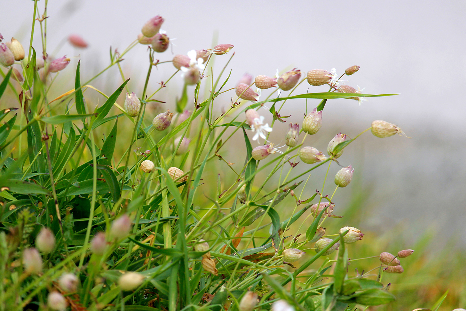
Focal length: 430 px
**Find the true width of the pink bud near (311, 155).**
Width-wise, the pink bud near (311, 155) comes in at 1.0 cm.

**From the image, estimate how long the pink bud near (311, 155) really is.**
At its longest, the pink bud near (311, 155) measures roughly 1.6 cm.

**Quick one: depth of the green leaf near (65, 118)?**
The depth at the green leaf near (65, 118) is 22.4 cm.

**The green leaf near (65, 118) is how far from the pink bud near (311, 155)?**
Between the pink bud near (311, 155) and the green leaf near (65, 118), the distance is 13.6 cm.

**Could you tell me the width of the seed pod near (385, 129)?**
A gripper closing on the seed pod near (385, 129) needs an opening of about 0.9 cm.

**What's the physical length of the seed pod near (385, 129)?**
Lengthwise, the seed pod near (385, 129) comes in at around 2.2 cm.

